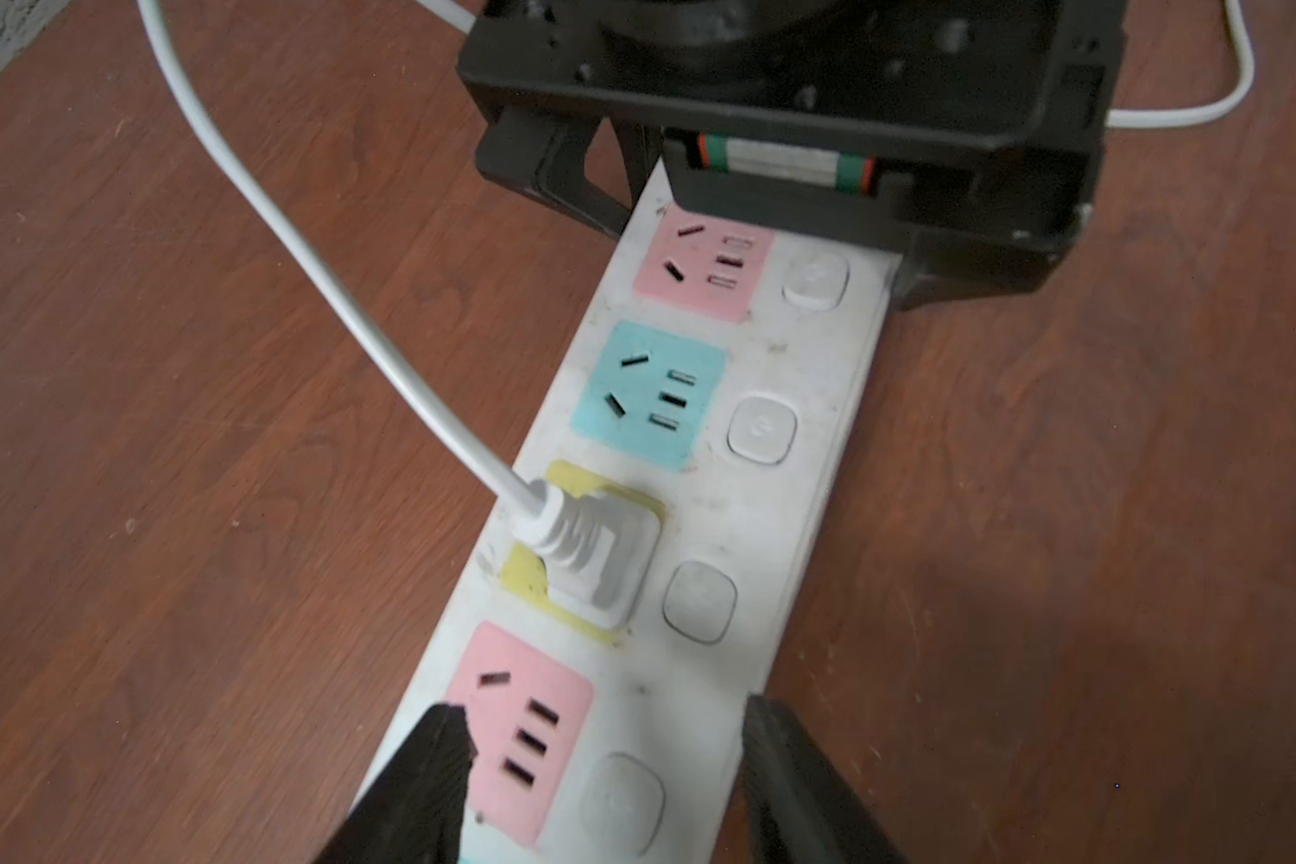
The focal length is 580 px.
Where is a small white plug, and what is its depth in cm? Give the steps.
Pixel: (593, 536)
Opposite edges: (558, 605), (600, 492)
Size in pixels = sqrt((600 - 558)**2 + (605 - 492)**2) = 121 px
Real size ~ 2.6 cm
Distance = focal length * real size / size in pixels = 580 * 2.6 / 121 = 12.5 cm
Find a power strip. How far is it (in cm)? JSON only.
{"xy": [604, 720], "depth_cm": 12.6}
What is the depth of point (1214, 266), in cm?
16.3
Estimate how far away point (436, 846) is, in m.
0.080
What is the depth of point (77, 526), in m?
0.216
